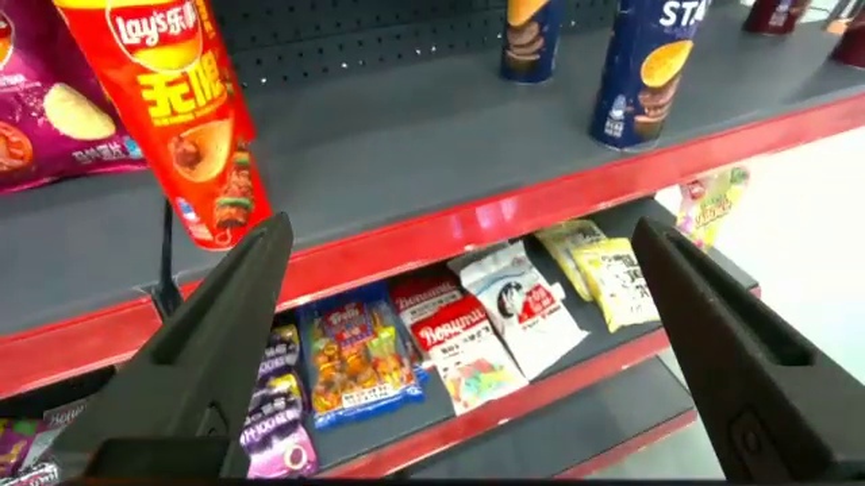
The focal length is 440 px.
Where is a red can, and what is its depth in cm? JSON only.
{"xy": [183, 115], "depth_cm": 25.9}
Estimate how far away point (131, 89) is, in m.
0.244
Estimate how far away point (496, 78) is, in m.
0.532
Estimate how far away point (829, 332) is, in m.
1.403
